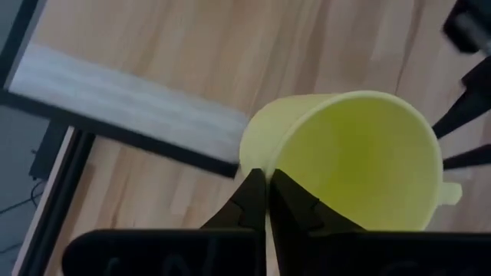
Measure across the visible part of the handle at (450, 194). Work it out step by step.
True size: about 1.1 cm
Opposite edges: (450, 182), (450, 205)
Apparent size = 205 - 182 = 23 px
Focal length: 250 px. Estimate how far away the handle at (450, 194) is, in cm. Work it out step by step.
Distance from the camera = focal length * true size / apparent size = 250 * 1.1 / 23 = 12.0 cm
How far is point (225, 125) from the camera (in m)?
0.198
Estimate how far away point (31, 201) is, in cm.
110.6
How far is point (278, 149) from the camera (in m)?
0.095
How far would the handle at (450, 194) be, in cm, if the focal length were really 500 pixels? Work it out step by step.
Distance from the camera = focal length * true size / apparent size = 500 * 1.1 / 23 = 23.9 cm
